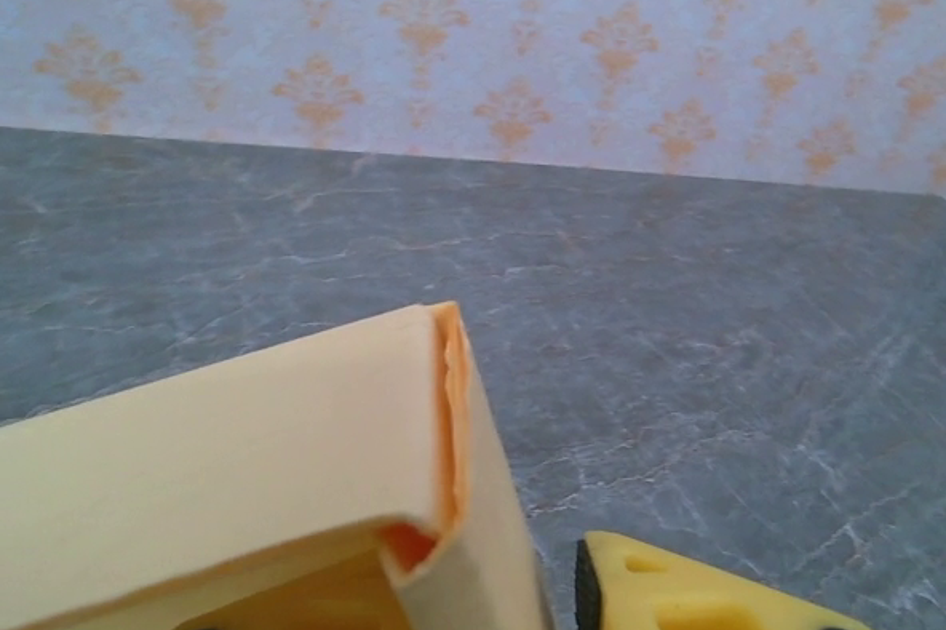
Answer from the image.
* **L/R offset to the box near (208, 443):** left 1.4 inches
